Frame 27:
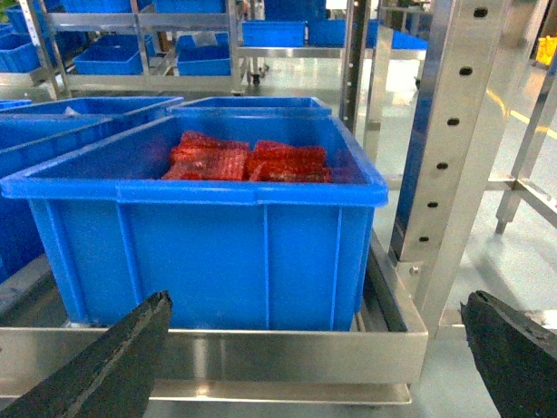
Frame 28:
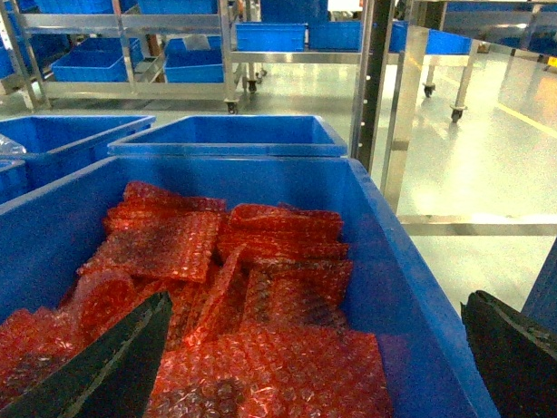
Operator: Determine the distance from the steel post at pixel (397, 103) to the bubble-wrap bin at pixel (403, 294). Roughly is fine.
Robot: Around 597 millimeters
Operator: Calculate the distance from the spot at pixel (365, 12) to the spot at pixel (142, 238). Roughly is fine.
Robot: Around 581 millimeters
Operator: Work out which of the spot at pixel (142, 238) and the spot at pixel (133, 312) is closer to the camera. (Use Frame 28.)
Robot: The spot at pixel (133, 312)
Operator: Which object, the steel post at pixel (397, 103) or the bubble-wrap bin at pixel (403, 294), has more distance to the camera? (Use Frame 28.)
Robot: The steel post
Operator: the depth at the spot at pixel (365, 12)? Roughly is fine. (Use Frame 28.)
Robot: Around 688 millimeters
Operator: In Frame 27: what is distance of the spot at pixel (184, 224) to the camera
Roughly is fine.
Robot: Around 330 millimeters
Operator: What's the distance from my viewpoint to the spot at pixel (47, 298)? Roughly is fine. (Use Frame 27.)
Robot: Around 450 millimeters
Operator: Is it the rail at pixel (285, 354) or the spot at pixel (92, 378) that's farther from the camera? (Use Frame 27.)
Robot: The rail at pixel (285, 354)
